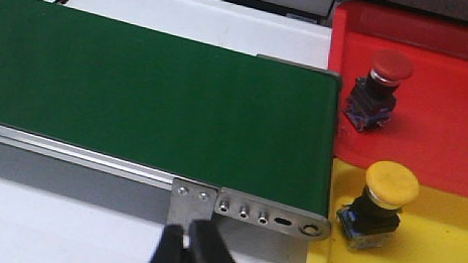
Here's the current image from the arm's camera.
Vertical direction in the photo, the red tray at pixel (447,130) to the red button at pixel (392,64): up.
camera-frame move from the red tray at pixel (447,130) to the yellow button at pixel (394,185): 11.5 cm to the left, 3.8 cm down and 15.0 cm back
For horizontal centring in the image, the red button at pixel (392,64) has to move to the left.
